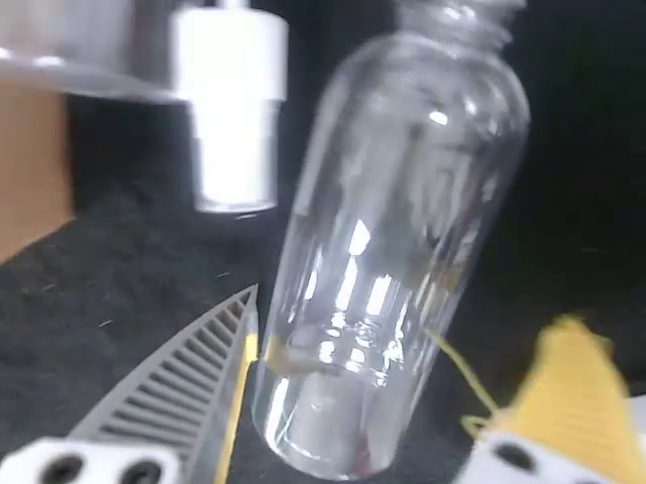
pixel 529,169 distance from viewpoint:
12 centimetres
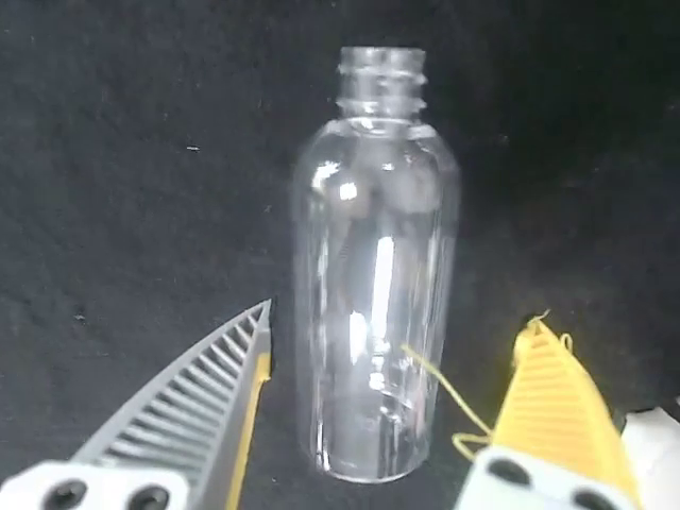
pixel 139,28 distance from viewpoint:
15 centimetres
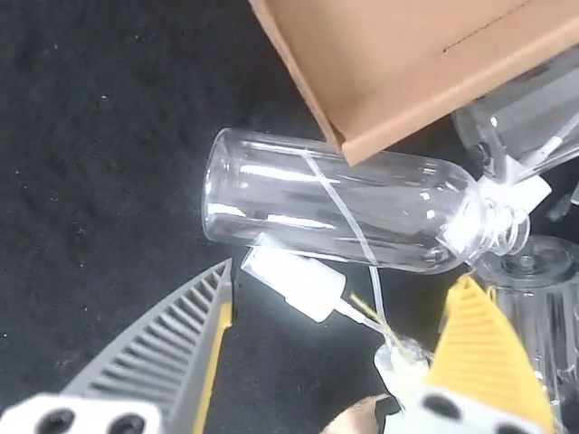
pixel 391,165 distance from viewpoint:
15 centimetres
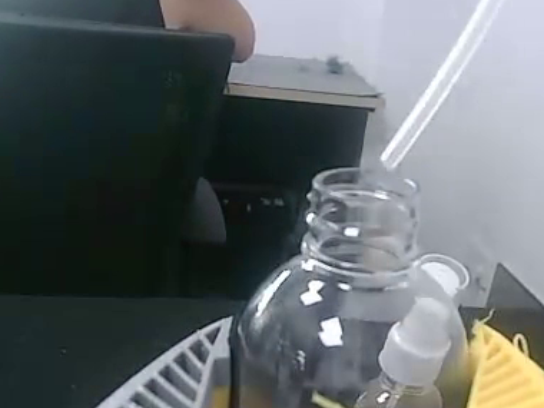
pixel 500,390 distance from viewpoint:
11 centimetres
